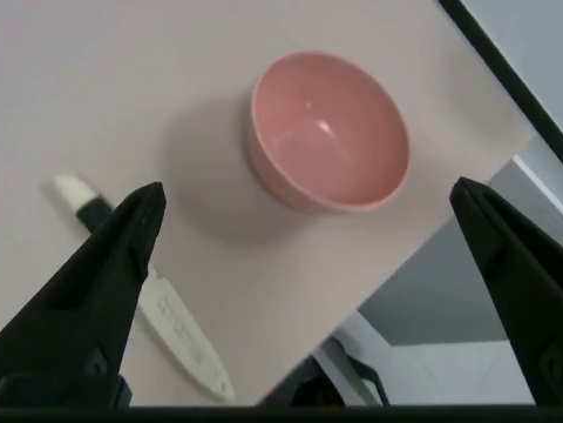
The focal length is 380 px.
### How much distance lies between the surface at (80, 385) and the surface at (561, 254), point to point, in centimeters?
10.8

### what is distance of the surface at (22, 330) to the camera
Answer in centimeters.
7.2

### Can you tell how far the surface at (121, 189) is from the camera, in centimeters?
30.7

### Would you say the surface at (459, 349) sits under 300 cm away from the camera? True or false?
True.

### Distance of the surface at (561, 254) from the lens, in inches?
3.6

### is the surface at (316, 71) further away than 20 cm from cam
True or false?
True.

